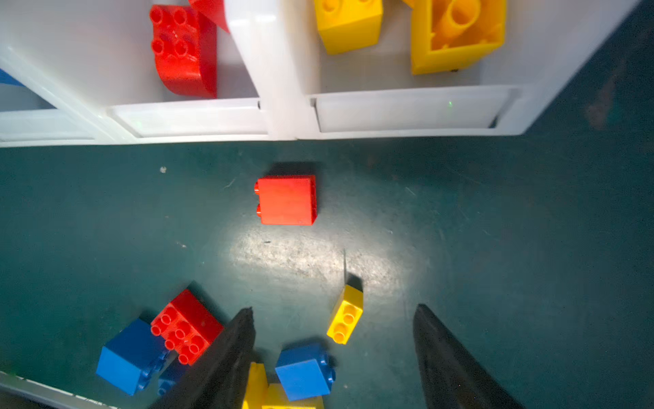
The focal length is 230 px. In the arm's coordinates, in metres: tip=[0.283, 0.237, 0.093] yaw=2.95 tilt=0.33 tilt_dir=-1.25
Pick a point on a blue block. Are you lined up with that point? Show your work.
Blue block: pixel (305, 372)
Where the gripper would land: (343, 241)
Error right in the image ≈ -0.028 m
Error up in the image ≈ -0.101 m
Image right, in the arm's axes = (cos(yaw), sin(yaw)) = (cos(2.95), sin(2.95)) = (-0.982, 0.190)
Image up, in the arm's axes = (-sin(yaw), cos(yaw)) = (-0.190, -0.982)
Move = error right · image right + error up · image up = -0.028 · (-0.982, 0.190) + (-0.101) · (-0.190, -0.982) = (0.047, 0.094) m
New position = tip + move = (0.283, 0.237) + (0.047, 0.094) = (0.330, 0.331) m
Length of the move = √(0.047² + 0.094²) = 0.105 m
Lined up (within 0.02 m)? 0.105 ≥ 0.02, so no
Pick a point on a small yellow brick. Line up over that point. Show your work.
Small yellow brick: pixel (348, 310)
Where the gripper would land: (343, 241)
Error right in the image ≈ 0.006 m
Error up in the image ≈ -0.042 m
Image right, in the arm's axes = (cos(yaw), sin(yaw)) = (cos(2.95), sin(2.95)) = (-0.982, 0.190)
Image up, in the arm's axes = (-sin(yaw), cos(yaw)) = (-0.190, -0.982)
Move = error right · image right + error up · image up = 0.006 · (-0.982, 0.190) + (-0.042) · (-0.190, -0.982) = (0.002, 0.042) m
New position = tip + move = (0.283, 0.237) + (0.002, 0.042) = (0.285, 0.279) m
Length of the move = √(0.002² + 0.042²) = 0.042 m
Lined up before the move (within 0.02 m)? 0.042 ≥ 0.02, so no
